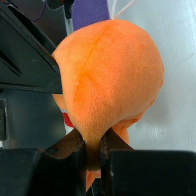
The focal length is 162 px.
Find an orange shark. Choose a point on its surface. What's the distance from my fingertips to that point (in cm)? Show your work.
Where the fingertips would meet: at (95, 120), depth ≈ 14.9 cm
Orange shark: at (108, 78), depth ≈ 9.2 cm
Ahead = object depth - fingertip depth = 9.2 - 14.9 = -5.7 cm
Right of the fingertips ≈ 0.9 cm
Down from the fingertips ≈ -3.1 cm
Distance = √(ahead² + right² + down²) = √((-5.7)² + 0.9² + (-3.1)²) = 6.6 cm
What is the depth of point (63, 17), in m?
0.462
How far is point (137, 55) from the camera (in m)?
0.099
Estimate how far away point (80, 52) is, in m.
0.095
